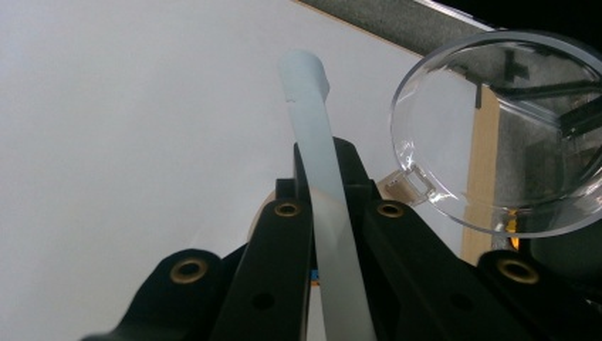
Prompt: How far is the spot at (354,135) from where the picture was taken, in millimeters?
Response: 277

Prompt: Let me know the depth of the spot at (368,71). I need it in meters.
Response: 0.303

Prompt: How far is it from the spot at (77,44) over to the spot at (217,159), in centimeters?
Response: 14.8

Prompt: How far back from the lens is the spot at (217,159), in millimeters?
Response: 241

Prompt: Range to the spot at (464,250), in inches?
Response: 10.5

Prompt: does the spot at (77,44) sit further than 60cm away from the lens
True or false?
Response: false

